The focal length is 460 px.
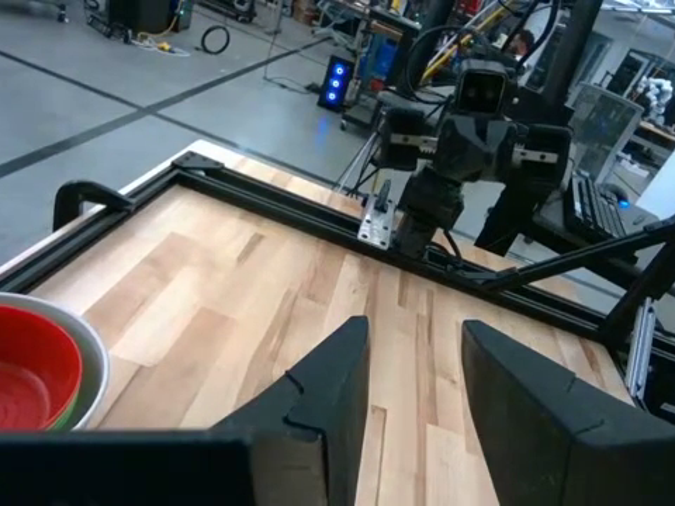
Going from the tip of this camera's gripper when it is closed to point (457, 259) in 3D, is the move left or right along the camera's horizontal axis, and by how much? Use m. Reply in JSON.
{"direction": "right", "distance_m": 0.174}

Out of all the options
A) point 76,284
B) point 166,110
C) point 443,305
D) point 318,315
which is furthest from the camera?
point 166,110

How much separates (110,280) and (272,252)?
0.205 metres

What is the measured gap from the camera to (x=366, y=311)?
1.934ft

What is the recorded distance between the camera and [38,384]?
0.344m

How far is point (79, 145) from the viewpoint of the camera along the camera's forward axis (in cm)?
242.0

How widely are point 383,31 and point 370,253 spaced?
349.1cm

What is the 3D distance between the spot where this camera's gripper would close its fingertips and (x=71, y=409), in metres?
0.278

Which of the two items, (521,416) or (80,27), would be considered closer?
(521,416)

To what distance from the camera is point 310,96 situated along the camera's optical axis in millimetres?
4493

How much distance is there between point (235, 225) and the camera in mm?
655

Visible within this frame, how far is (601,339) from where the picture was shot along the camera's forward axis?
2.280 ft

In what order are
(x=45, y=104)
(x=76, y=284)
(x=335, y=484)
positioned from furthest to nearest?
(x=45, y=104), (x=76, y=284), (x=335, y=484)

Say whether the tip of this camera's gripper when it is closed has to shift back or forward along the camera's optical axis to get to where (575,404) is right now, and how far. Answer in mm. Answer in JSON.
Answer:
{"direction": "back", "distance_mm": 46}

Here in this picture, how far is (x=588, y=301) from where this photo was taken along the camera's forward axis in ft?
2.556

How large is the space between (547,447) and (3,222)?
214.1cm

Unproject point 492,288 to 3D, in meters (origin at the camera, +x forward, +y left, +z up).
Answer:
(0.692, -0.243, -0.056)

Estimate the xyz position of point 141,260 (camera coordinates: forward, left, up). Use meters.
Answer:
(0.532, 0.220, -0.009)

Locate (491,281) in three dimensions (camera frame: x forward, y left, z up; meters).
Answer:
(0.690, -0.240, -0.045)

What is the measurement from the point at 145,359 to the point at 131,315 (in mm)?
59

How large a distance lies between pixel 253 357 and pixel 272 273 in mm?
149

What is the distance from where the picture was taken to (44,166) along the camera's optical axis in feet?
7.119

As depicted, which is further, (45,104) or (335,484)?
(45,104)

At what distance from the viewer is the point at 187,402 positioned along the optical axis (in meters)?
0.403

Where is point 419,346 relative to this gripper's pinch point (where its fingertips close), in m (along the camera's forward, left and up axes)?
(0.455, -0.084, -0.097)

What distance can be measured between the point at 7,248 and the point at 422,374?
171.3 cm

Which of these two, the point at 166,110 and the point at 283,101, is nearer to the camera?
the point at 166,110
